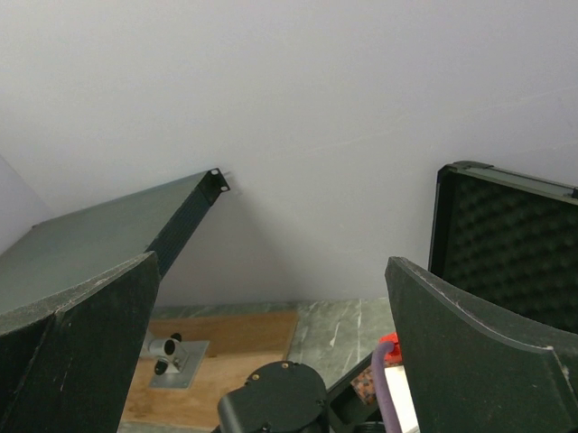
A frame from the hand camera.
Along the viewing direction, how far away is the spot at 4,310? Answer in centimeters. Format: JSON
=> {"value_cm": 50.0}
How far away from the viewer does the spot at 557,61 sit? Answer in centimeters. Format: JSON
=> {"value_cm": 40.1}
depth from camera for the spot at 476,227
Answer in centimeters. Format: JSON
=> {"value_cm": 48.4}
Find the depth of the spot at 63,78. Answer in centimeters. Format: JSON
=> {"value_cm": 60.6}
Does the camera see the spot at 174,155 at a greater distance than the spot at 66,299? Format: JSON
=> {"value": true}
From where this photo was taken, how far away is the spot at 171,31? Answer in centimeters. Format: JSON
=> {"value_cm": 50.8}
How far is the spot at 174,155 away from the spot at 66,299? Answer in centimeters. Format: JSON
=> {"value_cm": 56.5}
